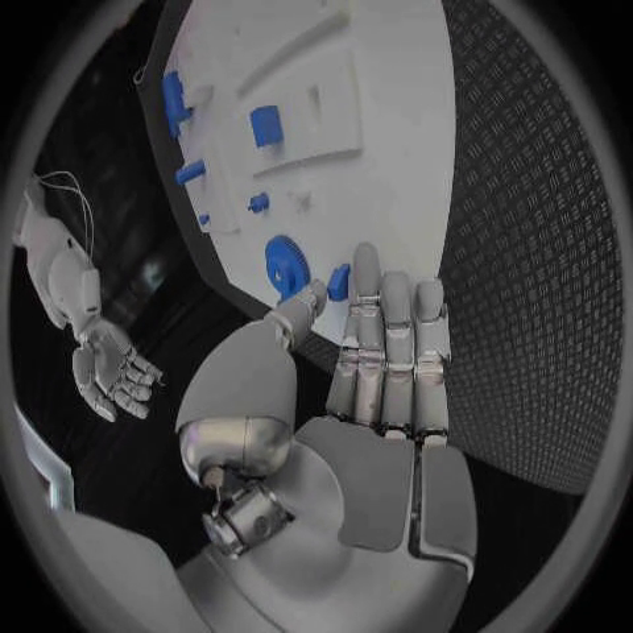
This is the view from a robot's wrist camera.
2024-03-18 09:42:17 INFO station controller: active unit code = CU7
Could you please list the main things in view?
A grey robot hand, a second robot hand at the left, a white board and several blue parts are in view.
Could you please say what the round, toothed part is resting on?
The white board.
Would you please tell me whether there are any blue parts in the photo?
Yes, there are.
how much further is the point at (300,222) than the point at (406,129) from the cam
80 millimetres
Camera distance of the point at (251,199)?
147 millimetres
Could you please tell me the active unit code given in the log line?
CU7
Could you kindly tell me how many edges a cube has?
Twelve edges.
